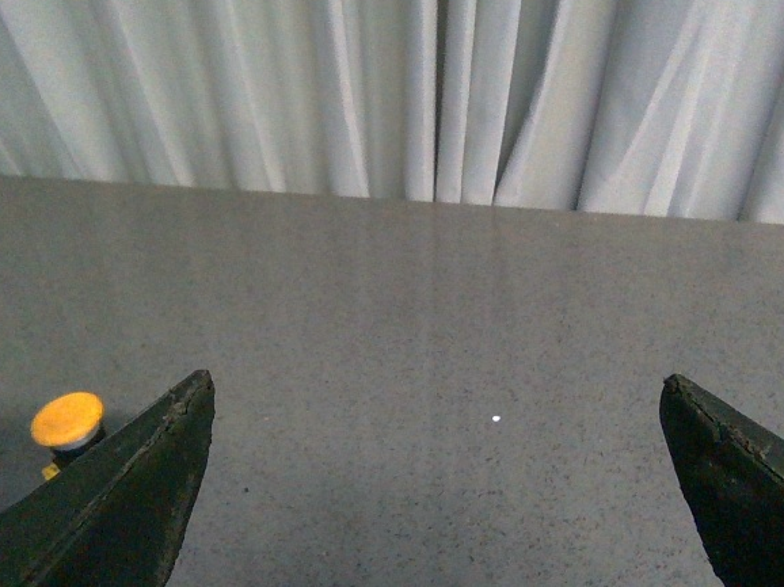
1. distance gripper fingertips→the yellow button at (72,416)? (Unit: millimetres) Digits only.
296
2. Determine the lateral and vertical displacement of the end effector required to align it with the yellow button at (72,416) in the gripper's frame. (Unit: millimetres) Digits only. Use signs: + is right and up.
(-196, -162)
